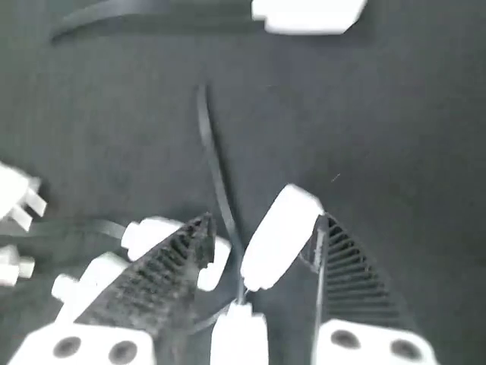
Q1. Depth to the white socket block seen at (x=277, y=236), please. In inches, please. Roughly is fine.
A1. about 7in

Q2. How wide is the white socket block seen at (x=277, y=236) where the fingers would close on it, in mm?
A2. about 24mm

